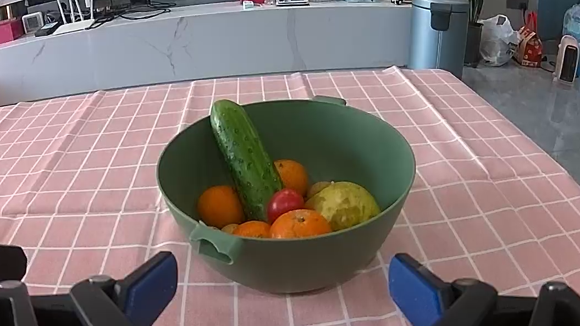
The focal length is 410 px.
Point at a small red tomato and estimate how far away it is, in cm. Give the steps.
Position in the image: (286, 200)
Edges: (267, 210), (300, 194)
Size in the image = sqrt((300 - 267)^2 + (210 - 194)^2) = 37 px
Physical size ≈ 2.7 cm
Depth = focal length * physical size / size in the image = 410 * 2.7 / 37 = 29.9 cm
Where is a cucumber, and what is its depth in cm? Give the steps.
Position in the image: (255, 175)
Edges: (228, 166), (266, 151)
Size in the image = sqrt((266 - 228)^2 + (166 - 151)^2) = 41 px
Physical size ≈ 3.3 cm
Depth = focal length * physical size / size in the image = 410 * 3.3 / 41 = 33.0 cm
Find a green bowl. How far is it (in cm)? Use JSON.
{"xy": [338, 141], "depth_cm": 38.7}
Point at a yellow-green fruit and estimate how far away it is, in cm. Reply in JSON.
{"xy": [347, 205], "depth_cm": 28.6}
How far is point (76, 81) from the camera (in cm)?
176.8
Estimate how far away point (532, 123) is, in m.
1.394
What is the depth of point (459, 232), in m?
0.342
